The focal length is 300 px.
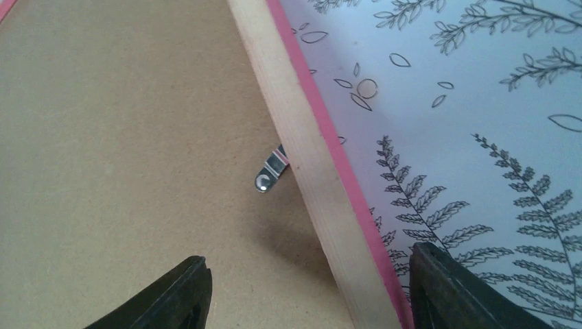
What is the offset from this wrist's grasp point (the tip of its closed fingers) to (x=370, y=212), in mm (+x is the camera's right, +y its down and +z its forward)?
(26, -18, 9)

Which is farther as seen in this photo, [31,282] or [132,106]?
[31,282]

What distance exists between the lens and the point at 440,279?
0.222 feet

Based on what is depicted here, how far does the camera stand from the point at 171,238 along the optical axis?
13.0 centimetres

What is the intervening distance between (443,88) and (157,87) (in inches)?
4.78

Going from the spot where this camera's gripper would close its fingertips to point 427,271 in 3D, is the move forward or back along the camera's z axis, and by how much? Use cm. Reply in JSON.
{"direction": "back", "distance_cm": 2.2}

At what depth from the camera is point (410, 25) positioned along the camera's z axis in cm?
10.1

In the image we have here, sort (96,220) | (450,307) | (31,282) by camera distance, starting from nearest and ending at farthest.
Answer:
1. (450,307)
2. (96,220)
3. (31,282)

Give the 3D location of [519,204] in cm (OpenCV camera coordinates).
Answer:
(6.7, 1.1, 8.6)

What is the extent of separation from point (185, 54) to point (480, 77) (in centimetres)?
11.6

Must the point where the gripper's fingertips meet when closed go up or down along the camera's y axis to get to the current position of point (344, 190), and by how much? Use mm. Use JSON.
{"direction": "up", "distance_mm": 27}

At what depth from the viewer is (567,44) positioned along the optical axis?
0.08 metres

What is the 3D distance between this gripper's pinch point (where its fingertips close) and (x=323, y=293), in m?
0.01

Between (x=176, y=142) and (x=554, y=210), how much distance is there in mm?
136

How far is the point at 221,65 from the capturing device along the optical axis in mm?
121

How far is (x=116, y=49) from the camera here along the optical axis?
0.504 feet

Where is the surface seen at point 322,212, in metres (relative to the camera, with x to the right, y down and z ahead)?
(0.009, 0.014, 0.090)

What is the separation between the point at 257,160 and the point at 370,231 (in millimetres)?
48

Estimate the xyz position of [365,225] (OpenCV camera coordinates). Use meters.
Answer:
(0.023, 0.018, 0.091)

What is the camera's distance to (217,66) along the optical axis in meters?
0.12

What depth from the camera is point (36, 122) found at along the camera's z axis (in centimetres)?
18.8

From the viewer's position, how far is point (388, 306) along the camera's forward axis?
3.24 inches

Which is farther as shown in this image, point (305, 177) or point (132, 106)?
point (132, 106)

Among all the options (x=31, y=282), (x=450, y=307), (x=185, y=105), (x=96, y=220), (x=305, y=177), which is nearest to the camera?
(x=450, y=307)

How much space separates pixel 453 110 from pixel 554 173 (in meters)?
0.03

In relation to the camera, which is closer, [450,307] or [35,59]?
[450,307]

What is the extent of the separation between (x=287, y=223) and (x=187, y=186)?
5.0cm
